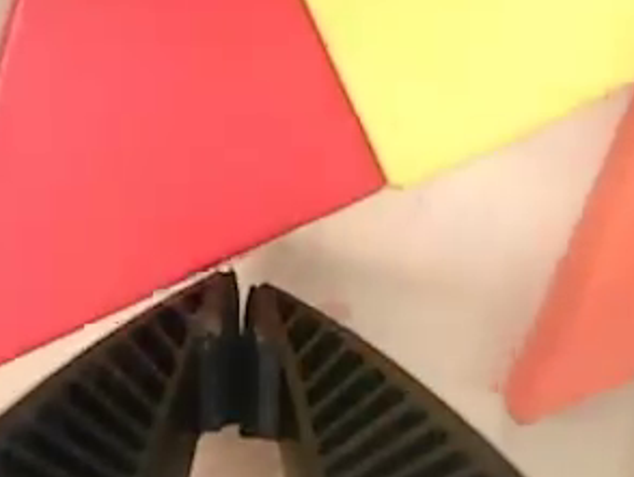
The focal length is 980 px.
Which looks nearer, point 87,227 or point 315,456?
point 315,456

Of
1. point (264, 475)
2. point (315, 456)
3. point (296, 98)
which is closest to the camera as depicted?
point (315, 456)

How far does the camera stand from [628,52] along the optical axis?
0.118 metres

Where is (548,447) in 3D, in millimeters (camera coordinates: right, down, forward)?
(32, 29, 142)

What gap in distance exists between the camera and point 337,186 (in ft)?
0.398

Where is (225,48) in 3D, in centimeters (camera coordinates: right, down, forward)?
(-1.1, -2.3, 11.5)

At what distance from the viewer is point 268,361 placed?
11.0 cm

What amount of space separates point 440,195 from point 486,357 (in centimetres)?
2.4

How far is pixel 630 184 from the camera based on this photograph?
0.124 meters

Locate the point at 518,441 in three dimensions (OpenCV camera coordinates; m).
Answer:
(0.028, 0.028, 0.141)

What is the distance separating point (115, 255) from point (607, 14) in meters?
0.067

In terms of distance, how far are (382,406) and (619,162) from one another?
1.83 inches

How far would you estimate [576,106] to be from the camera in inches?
4.74

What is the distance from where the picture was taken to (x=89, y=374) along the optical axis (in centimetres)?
10.4

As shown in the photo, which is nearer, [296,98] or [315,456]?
[315,456]

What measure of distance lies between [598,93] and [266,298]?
0.156 ft

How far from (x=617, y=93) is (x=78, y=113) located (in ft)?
0.220

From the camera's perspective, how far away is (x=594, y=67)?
0.119 metres

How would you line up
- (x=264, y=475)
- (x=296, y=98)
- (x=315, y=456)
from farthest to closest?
(x=264, y=475)
(x=296, y=98)
(x=315, y=456)

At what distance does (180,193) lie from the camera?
12.0 cm

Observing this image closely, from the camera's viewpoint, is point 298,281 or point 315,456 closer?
point 315,456

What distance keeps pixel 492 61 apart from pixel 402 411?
4.4cm

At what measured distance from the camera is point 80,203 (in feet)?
0.395
